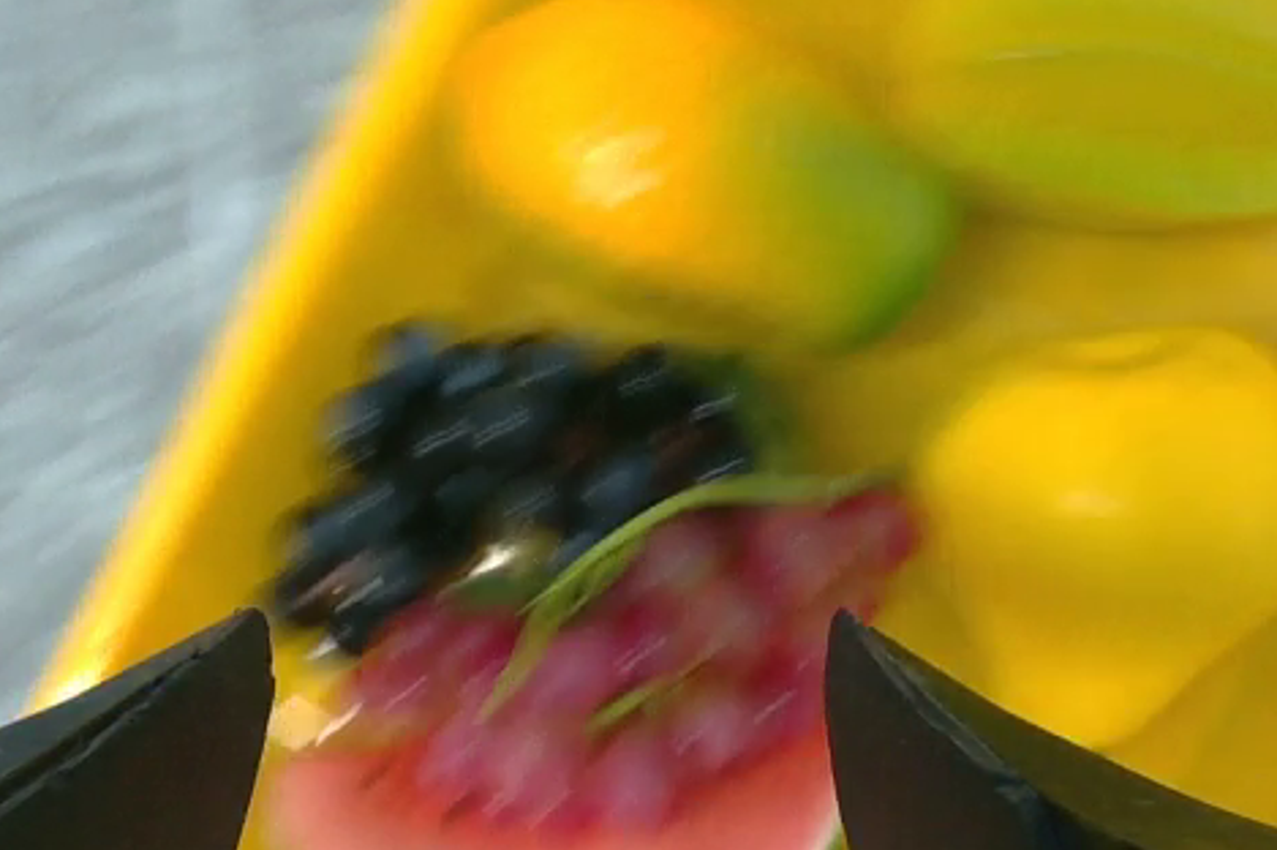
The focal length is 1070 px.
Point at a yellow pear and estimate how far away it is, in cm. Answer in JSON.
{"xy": [1134, 518], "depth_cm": 19.9}
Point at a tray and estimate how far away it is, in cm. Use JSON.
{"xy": [341, 276], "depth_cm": 23.4}
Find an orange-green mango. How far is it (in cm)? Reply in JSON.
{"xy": [671, 151], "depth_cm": 21.2}
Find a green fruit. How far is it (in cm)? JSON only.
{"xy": [1142, 72], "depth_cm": 21.0}
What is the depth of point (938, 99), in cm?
22.3
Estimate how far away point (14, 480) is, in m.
0.313
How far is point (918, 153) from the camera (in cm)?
22.3
